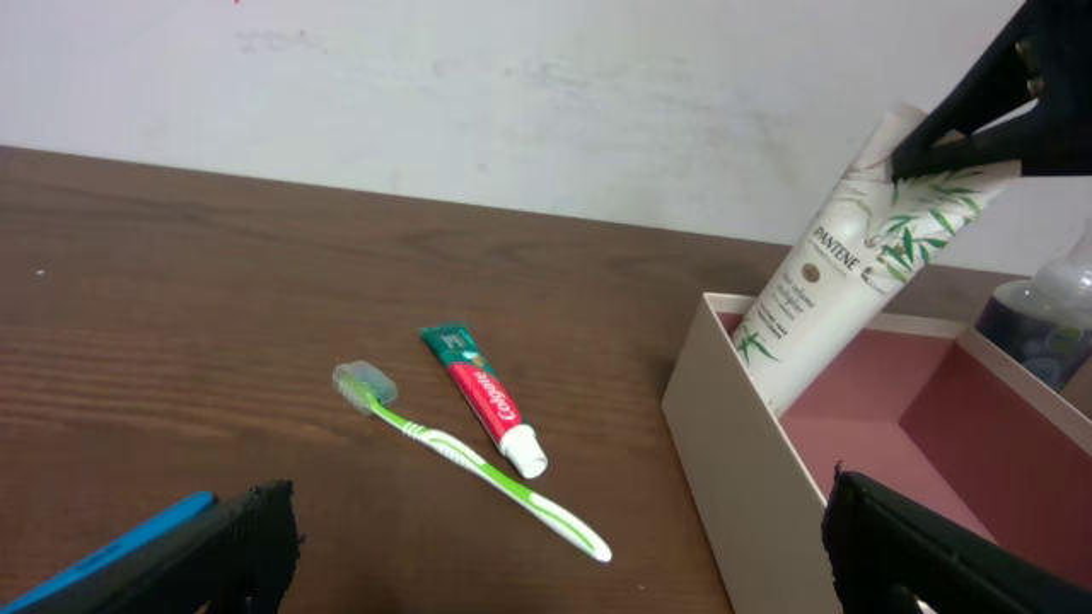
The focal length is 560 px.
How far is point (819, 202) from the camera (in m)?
0.638
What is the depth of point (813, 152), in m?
0.603
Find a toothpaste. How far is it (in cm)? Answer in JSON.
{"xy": [449, 340], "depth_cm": 37.6}
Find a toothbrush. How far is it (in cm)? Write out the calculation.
Position in the image: (365, 386)
Edges: (336, 367), (596, 560)
Apparent span = sqrt((596 - 336)**2 + (560 - 367)**2) = 324 px
True span ~ 18.8 cm
Distance = focal length * true span / apparent span = 560 * 18.8 / 324 = 32.5 cm
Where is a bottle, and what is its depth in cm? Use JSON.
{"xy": [1036, 314], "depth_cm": 39.1}
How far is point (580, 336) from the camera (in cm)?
43.1
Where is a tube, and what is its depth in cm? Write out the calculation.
Position in the image: (881, 229)
Edges: (819, 215), (898, 290)
Apparent span = sqrt((898 - 819)**2 + (290 - 215)**2) = 109 px
True span ~ 5.0 cm
Distance = focal length * true span / apparent span = 560 * 5.0 / 109 = 25.7 cm
